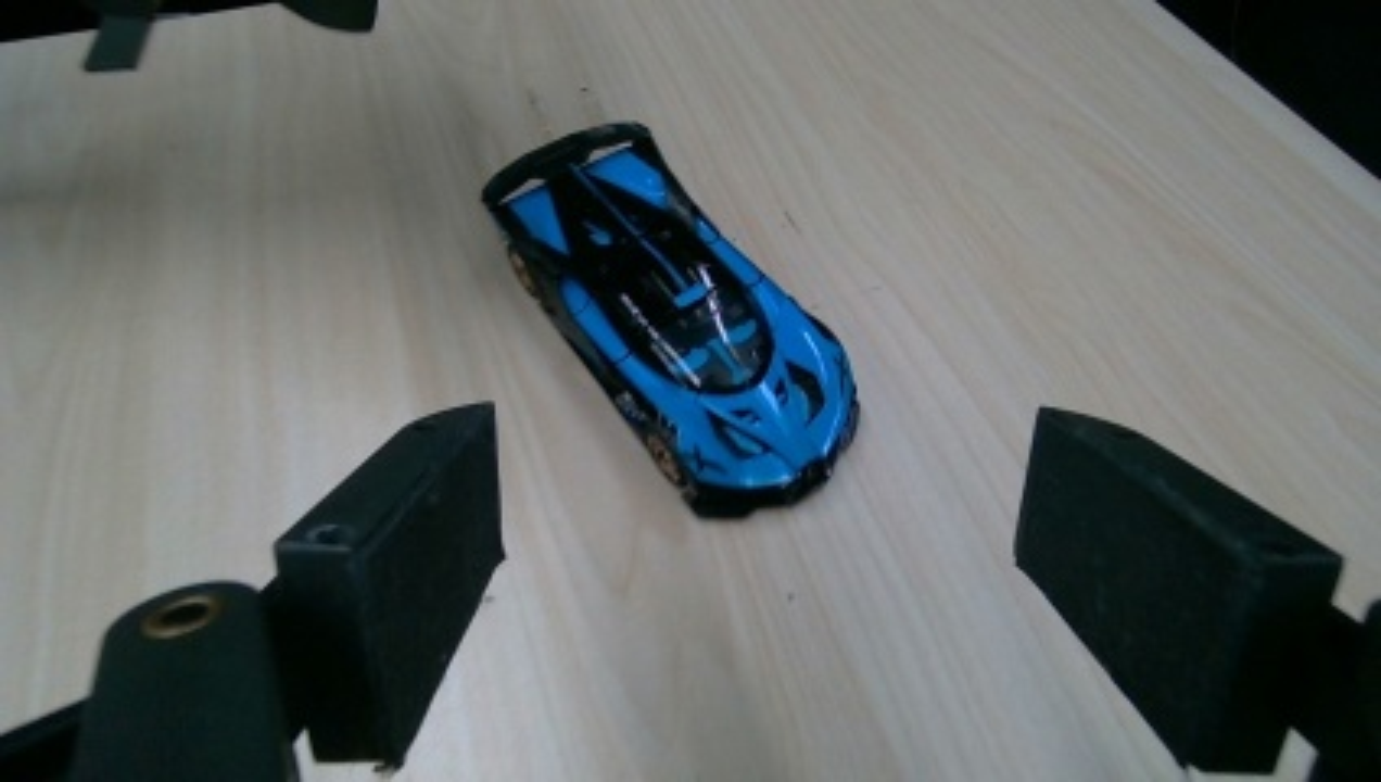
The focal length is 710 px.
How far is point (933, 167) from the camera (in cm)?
30.8
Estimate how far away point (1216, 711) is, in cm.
6.3
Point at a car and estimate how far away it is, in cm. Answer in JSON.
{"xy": [679, 320], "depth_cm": 22.5}
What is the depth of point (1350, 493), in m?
0.23
